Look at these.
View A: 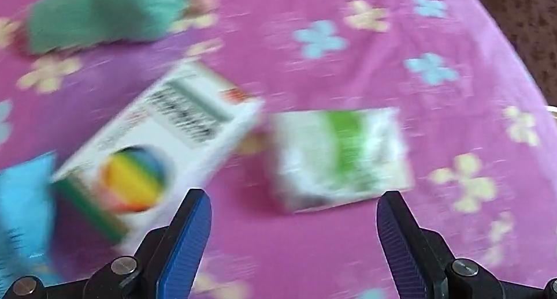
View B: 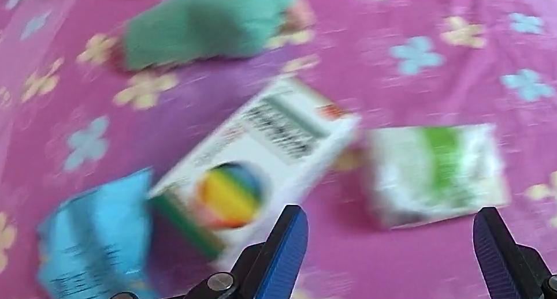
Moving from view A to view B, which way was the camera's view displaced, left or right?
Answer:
left
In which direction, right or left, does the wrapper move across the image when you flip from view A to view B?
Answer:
right
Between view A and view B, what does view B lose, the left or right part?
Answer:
right
